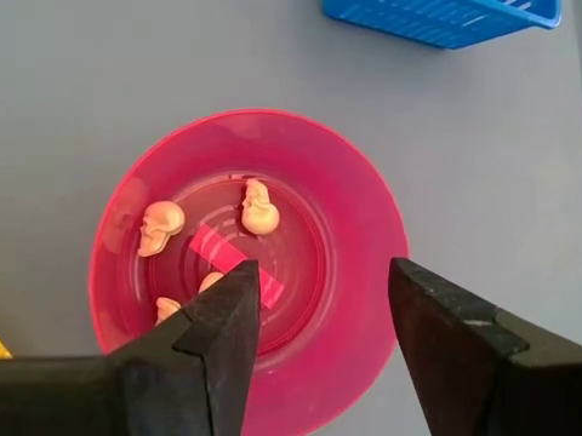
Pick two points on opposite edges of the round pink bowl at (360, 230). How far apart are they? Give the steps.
Physical size ≈ 11.6 cm
Opposite edges: (120, 182), (393, 346)
Apparent size = √((393 − 120)² + (346 − 182)²) = 318 px
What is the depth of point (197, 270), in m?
0.172
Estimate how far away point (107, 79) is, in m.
0.166
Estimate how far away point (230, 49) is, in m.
0.187
